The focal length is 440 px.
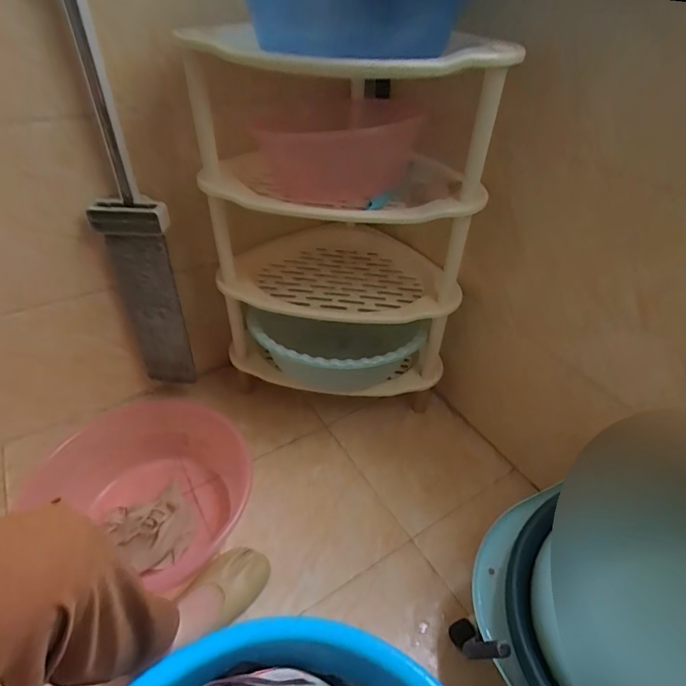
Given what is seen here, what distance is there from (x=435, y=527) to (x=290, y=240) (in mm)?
662

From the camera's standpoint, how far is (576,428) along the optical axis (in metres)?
0.76

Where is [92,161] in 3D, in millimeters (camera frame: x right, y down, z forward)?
(-389, -282, 685)

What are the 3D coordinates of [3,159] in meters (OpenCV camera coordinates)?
(-0.487, -0.263, 0.634)

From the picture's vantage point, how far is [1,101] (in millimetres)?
619

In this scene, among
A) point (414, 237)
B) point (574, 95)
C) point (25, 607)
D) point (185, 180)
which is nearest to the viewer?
point (25, 607)

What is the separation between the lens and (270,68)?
56.0 cm

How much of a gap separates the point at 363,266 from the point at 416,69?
0.46 meters

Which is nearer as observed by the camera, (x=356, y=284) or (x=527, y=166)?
(x=527, y=166)

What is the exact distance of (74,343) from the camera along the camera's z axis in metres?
0.86

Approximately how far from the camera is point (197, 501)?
0.84 m

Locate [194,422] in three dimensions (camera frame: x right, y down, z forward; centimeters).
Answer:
(-28.4, 15.1, 84.5)

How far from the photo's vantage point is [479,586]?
61.8 cm

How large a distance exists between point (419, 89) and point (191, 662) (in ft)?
2.87

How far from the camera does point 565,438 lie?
2.549 feet

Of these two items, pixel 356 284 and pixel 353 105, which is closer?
pixel 353 105

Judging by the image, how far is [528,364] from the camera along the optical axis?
837 millimetres

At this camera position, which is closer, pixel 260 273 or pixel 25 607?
pixel 25 607

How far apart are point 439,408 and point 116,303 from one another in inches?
28.40

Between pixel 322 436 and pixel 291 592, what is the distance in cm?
30.9

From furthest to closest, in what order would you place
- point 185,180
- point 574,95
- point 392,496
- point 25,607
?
point 392,496, point 185,180, point 574,95, point 25,607

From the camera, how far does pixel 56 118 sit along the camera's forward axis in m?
0.64

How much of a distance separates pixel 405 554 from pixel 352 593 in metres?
0.12
